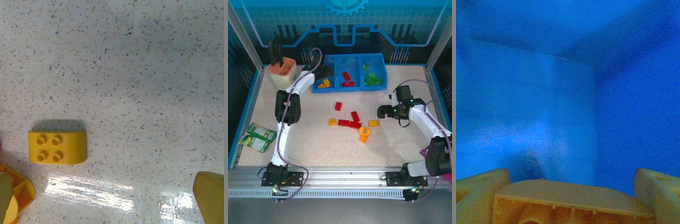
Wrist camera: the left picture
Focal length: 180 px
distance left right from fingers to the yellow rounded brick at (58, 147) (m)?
0.042 to the left
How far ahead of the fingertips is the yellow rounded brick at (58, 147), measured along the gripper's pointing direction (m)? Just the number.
0.076
